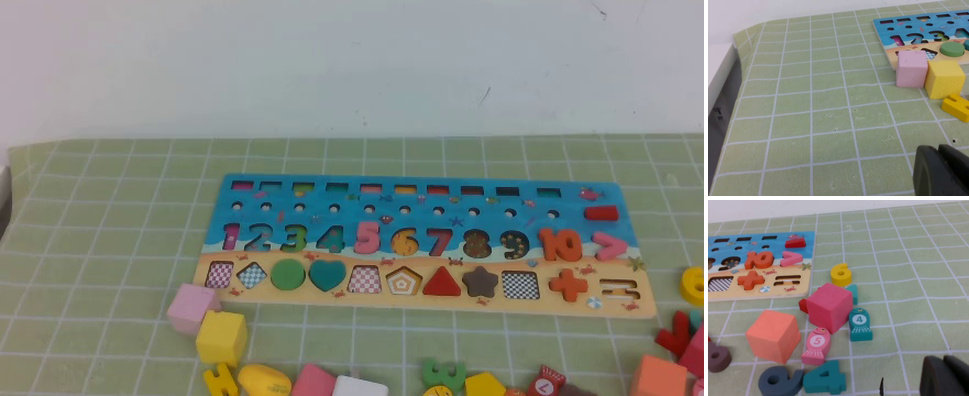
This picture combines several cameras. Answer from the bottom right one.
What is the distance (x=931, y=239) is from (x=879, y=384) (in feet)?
0.995

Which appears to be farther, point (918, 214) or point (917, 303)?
point (918, 214)

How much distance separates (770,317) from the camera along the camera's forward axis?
26.1 cm

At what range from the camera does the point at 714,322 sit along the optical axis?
0.311 metres

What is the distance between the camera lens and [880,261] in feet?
1.319

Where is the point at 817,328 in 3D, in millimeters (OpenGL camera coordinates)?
(-24, -34, -293)

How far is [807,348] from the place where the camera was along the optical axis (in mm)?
272

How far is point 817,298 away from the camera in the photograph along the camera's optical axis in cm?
27.7

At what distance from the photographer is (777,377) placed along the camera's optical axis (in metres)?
0.235

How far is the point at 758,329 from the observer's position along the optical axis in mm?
248

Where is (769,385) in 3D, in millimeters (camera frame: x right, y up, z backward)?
(-61, -77, -225)

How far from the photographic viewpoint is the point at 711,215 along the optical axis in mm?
563

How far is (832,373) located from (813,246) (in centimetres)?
26.2

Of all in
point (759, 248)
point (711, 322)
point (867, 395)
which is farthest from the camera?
point (759, 248)

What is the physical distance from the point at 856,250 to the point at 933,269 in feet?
0.412

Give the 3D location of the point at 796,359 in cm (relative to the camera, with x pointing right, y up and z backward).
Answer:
(-4.2, -6.3, -26.2)

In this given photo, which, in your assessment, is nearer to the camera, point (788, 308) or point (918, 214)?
point (788, 308)

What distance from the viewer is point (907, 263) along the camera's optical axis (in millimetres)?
392

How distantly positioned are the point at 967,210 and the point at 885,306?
0.350m

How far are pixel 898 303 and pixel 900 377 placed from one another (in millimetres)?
108

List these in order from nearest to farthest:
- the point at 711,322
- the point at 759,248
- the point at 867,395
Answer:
the point at 867,395
the point at 711,322
the point at 759,248

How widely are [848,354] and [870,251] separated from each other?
21.6 cm

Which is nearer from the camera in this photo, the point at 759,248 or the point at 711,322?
the point at 711,322
